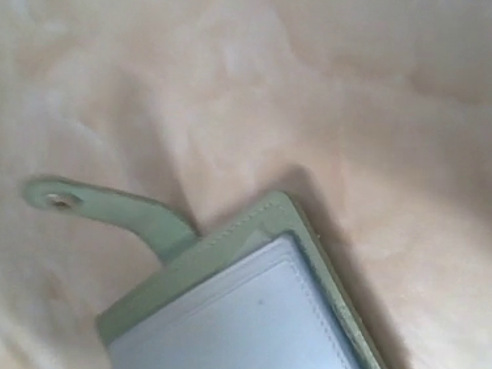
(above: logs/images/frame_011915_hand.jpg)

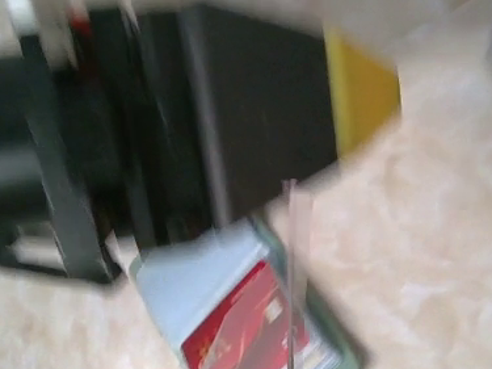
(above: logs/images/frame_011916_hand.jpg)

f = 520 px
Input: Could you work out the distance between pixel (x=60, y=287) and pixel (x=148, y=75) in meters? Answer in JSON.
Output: {"value_m": 0.341}
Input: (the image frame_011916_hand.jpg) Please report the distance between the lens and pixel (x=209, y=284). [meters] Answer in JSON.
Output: {"value_m": 0.307}
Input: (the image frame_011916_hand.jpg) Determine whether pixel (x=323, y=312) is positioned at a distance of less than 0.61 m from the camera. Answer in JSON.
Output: {"value": true}
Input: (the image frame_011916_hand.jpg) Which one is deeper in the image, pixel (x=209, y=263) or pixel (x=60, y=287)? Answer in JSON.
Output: {"value": "pixel (x=60, y=287)"}
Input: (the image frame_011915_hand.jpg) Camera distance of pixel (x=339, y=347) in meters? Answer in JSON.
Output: {"value_m": 0.129}
